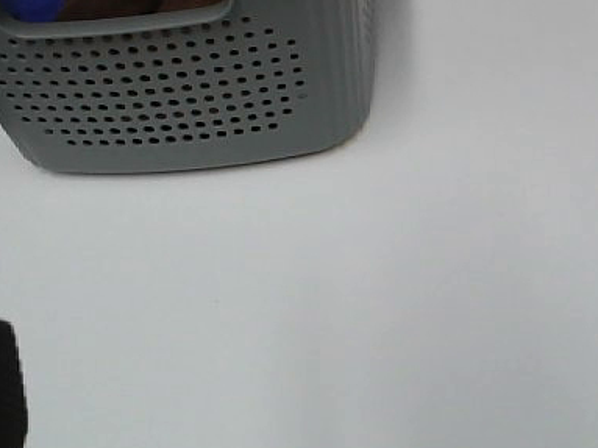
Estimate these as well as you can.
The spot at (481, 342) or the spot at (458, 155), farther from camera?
The spot at (458, 155)
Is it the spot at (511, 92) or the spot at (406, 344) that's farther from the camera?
The spot at (511, 92)
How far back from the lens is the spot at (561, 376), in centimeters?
~38cm
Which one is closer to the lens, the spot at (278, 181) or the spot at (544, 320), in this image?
The spot at (544, 320)
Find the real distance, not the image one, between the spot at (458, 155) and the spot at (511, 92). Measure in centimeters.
~6cm
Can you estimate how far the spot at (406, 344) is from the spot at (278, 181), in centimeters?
~13cm
